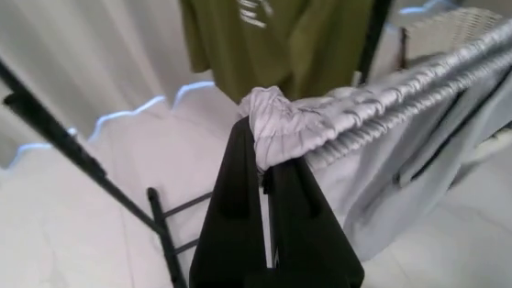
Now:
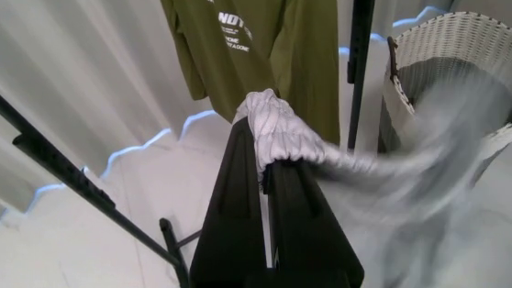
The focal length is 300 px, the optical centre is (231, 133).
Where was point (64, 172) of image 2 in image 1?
[57, 138]
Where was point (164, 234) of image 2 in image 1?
[151, 203]
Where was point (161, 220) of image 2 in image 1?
[149, 189]
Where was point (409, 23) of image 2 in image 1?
[417, 12]
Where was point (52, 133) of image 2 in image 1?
[40, 91]
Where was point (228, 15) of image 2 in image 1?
out of view
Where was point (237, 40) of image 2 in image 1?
[253, 15]
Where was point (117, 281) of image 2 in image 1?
[101, 245]
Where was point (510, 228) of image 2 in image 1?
[484, 225]
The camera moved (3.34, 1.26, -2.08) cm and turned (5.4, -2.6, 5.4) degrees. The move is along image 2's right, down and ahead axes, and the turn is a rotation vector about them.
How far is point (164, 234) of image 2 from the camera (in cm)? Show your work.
In image 1: (151, 203)
Lens distortion: small
With the camera's turn undone = (151, 203) rotated by (-5.4, 2.6, -5.4) degrees = (172, 239)
Parallax in x = 172 − 164 = 8 px, too small to triangulate
Depth by eye ≈ 110.6 cm
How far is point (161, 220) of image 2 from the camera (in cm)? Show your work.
In image 1: (149, 189)
Lens distortion: small
With the camera's turn undone = (149, 189) rotated by (-5.4, 2.6, -5.4) degrees = (169, 225)
Parallax in x = 169 − 161 = 8 px, too small to triangulate
Depth by eye ≈ 114.3 cm
